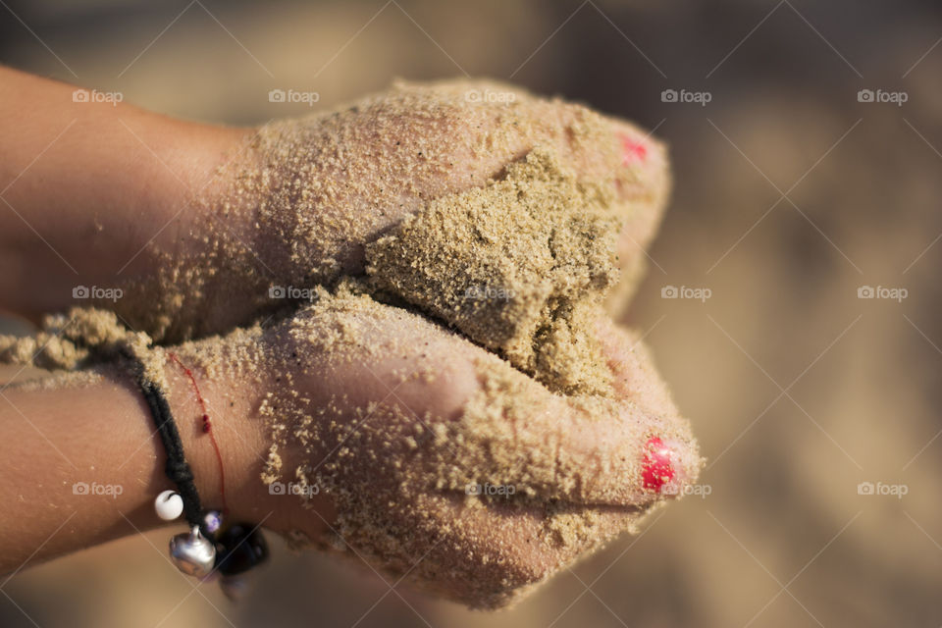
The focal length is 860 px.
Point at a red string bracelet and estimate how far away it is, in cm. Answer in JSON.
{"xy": [206, 424], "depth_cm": 22.5}
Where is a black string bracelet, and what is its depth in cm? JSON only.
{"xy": [204, 526], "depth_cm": 23.5}
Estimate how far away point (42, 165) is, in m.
0.239
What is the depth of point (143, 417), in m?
0.226
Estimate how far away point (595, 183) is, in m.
0.251
